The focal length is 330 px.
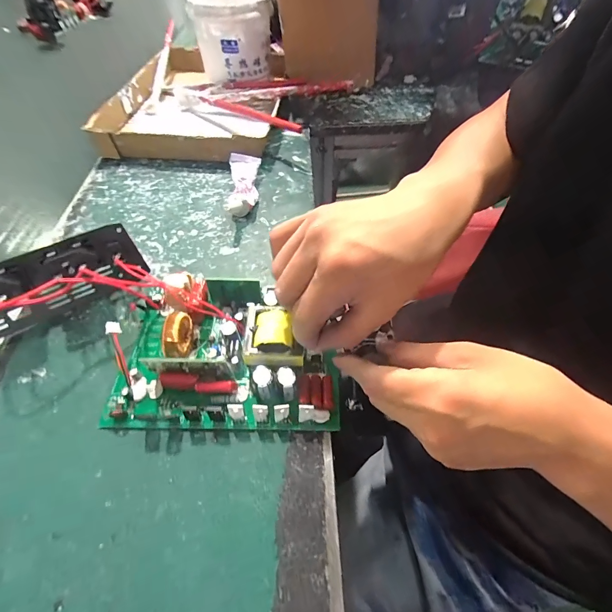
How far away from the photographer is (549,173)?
0.841 ft

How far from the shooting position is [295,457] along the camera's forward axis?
22.8cm

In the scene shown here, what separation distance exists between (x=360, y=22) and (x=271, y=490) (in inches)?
34.57

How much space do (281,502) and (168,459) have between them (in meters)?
0.08

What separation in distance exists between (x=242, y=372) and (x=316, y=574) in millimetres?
137

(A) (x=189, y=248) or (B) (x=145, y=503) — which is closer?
(B) (x=145, y=503)

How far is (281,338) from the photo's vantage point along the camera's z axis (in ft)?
0.79

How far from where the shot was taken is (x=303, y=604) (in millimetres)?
183

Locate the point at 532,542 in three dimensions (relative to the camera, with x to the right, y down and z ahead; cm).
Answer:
(19.1, 19.9, 27.9)

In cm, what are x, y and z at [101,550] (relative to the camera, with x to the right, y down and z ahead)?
(-12.1, 14.4, 19.5)

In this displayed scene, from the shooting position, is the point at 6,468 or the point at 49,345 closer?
the point at 6,468

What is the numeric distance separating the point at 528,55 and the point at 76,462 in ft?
2.40

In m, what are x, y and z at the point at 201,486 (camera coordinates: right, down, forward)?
(-0.068, 0.118, 0.215)

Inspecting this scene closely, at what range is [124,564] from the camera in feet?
0.63

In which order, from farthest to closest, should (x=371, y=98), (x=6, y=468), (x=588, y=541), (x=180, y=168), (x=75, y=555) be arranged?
(x=371, y=98) → (x=180, y=168) → (x=588, y=541) → (x=6, y=468) → (x=75, y=555)

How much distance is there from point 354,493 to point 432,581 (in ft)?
0.43

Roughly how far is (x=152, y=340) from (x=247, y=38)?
478 millimetres

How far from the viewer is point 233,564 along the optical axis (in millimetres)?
194

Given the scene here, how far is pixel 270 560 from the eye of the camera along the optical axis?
19.5cm

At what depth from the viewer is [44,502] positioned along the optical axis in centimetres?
20.8

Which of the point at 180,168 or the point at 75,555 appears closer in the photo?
the point at 75,555

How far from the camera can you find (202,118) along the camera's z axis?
0.53 metres

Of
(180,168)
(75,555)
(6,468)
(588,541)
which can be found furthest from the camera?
(180,168)
